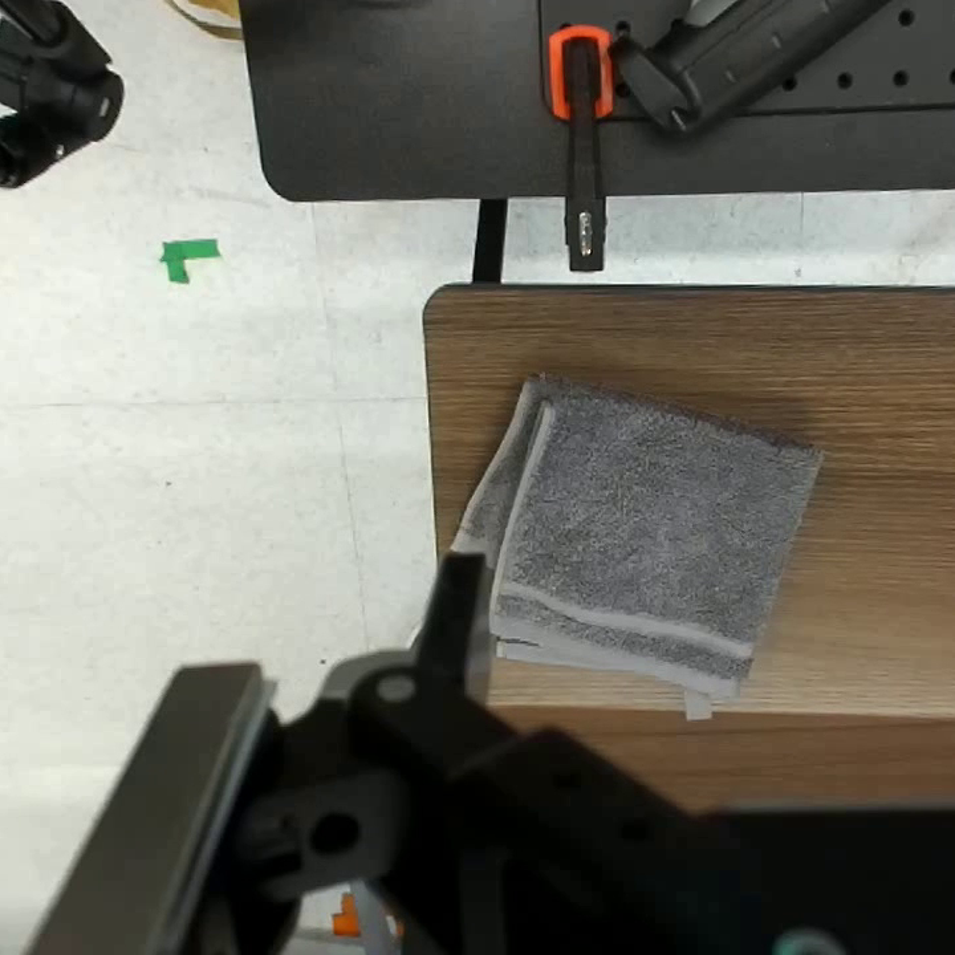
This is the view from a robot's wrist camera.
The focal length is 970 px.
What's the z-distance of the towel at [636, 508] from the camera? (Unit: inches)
21.7 in.

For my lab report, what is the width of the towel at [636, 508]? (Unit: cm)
18.4 cm.

